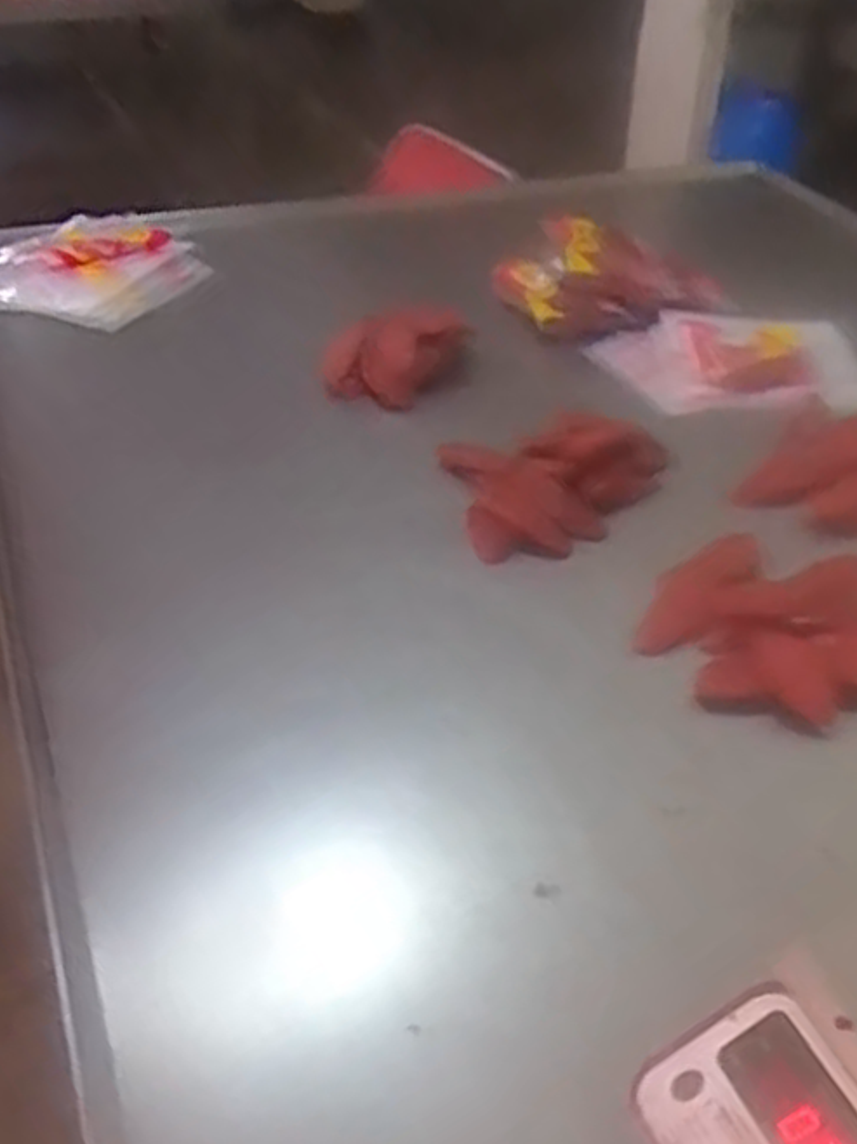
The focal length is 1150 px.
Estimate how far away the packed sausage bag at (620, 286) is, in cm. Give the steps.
Edge pixels: (547, 220), (716, 310)
True span ≈ 19.6 cm
Span in the image = √((716 - 547)² + (310 - 220)²) = 191 px
Distance = focal length · true span / span in the image = 1150 · 19.6 / 191 = 118.0 cm
